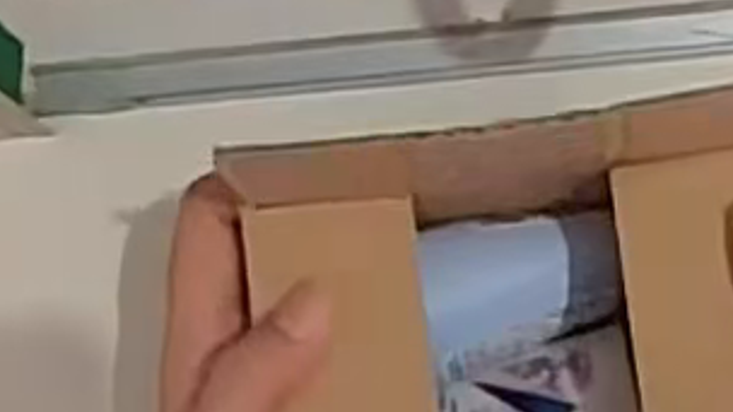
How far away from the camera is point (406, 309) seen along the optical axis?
0.357m

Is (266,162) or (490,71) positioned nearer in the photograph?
(266,162)

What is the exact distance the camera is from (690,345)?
13.27 inches

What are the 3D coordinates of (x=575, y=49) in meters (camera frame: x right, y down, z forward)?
(0.064, -0.048, 0.440)

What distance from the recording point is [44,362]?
0.438 metres

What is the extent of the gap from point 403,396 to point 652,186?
7.9 cm

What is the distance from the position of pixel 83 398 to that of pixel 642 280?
0.181 m

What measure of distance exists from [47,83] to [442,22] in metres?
0.125

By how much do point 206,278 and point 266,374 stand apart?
0.118ft

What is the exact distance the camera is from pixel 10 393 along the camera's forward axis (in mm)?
436

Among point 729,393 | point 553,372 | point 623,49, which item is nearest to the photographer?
point 729,393

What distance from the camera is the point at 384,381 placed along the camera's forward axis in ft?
1.161

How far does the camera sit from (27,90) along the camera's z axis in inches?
17.83

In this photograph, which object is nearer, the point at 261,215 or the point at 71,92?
the point at 261,215

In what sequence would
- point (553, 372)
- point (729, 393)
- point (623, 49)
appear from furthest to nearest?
point (623, 49)
point (553, 372)
point (729, 393)

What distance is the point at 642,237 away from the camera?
1.120 ft

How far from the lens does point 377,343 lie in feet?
1.159

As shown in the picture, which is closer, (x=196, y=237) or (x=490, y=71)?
(x=196, y=237)

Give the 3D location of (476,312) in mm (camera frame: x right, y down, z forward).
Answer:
(29, 28, 384)

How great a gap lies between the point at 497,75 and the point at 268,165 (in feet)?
0.374

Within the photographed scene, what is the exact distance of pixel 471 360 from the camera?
383 millimetres

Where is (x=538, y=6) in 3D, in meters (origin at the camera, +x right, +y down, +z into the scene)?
(0.053, -0.062, 0.446)
